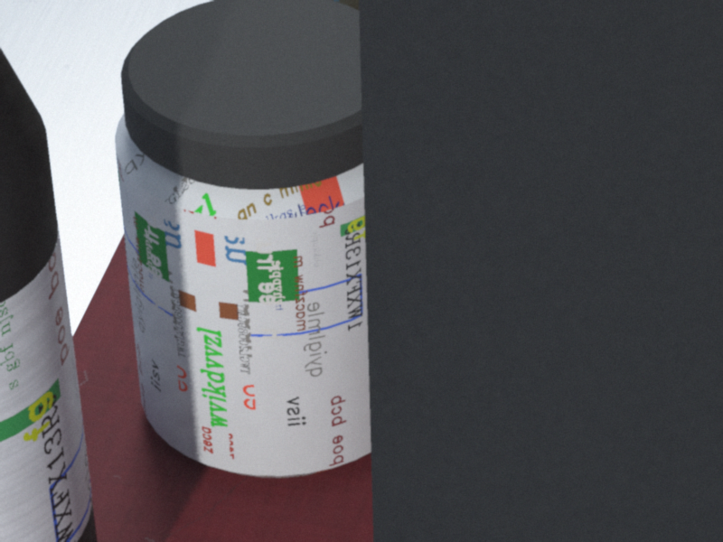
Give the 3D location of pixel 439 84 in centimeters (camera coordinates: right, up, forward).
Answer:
(1.1, 2.7, 33.6)

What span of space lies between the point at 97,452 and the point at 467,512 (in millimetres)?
247

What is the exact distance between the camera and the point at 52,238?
1.571 feet

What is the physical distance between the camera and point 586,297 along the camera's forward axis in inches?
12.00

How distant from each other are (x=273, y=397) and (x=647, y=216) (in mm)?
298

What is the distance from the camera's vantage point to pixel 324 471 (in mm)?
596

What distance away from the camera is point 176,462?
601mm

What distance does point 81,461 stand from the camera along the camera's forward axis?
0.516 metres

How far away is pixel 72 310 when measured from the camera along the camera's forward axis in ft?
2.148

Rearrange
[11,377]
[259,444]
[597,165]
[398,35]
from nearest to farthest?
1. [597,165]
2. [398,35]
3. [11,377]
4. [259,444]

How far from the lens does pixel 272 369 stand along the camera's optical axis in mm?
566

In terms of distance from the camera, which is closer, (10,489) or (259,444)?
(10,489)

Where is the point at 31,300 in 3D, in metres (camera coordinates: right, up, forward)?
(-0.067, -0.006, 0.474)

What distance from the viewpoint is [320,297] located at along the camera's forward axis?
55.6 centimetres

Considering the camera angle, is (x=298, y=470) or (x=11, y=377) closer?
(x=11, y=377)

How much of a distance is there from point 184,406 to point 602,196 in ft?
0.996

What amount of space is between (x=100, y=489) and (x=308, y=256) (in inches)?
3.62

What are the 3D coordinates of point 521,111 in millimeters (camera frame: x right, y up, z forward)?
(21, 21, 309)

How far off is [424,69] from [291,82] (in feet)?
0.692

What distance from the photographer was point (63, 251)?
2.222ft

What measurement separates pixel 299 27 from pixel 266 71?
0.070 ft

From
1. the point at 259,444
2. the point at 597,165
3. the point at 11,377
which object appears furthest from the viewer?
the point at 259,444
